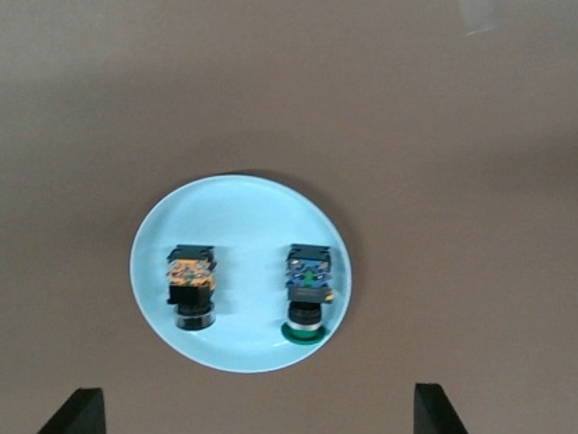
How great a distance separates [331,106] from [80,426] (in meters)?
0.306

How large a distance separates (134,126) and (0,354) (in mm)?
274

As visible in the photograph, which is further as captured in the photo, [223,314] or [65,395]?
[65,395]

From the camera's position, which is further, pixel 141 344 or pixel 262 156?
pixel 141 344

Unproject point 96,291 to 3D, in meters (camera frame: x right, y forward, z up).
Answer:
(-0.173, 0.475, -0.067)

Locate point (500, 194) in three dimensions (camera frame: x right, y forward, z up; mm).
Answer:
(167, 411, 18)

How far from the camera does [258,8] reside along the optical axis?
0.374m

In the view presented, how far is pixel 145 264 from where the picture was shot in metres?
0.451

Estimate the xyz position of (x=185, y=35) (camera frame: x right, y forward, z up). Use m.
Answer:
(-0.077, 0.385, 0.135)

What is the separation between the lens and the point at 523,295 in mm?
442

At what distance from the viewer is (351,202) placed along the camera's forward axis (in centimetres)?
42.3

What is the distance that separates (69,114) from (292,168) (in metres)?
0.183

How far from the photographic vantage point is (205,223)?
0.439m

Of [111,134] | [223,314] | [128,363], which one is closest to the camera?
[111,134]

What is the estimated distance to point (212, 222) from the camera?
439mm

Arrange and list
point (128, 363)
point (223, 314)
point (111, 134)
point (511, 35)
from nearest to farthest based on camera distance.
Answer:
point (511, 35), point (111, 134), point (223, 314), point (128, 363)

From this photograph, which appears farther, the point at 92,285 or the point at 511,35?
the point at 92,285

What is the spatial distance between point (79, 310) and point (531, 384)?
0.418 m

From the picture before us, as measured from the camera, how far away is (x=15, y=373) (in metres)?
0.518

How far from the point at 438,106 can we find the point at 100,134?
26.6cm

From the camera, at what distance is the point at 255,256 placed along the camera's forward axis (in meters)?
0.448

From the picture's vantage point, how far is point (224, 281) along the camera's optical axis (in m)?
0.459

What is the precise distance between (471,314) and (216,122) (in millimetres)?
270
